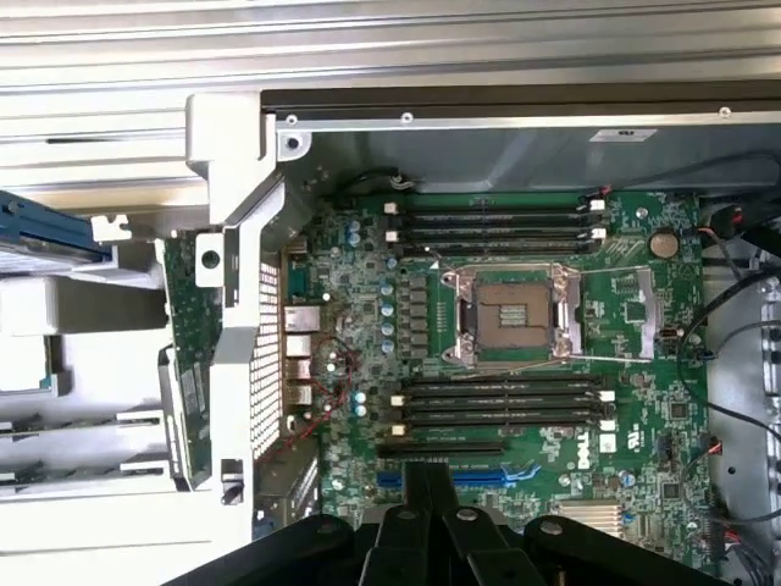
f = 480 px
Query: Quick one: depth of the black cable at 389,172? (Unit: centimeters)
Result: 31.3
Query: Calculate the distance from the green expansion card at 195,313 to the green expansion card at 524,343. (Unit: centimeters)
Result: 22.9
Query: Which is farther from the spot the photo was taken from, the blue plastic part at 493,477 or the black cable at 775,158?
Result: blue plastic part
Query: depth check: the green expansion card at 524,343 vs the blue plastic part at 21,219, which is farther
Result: green expansion card
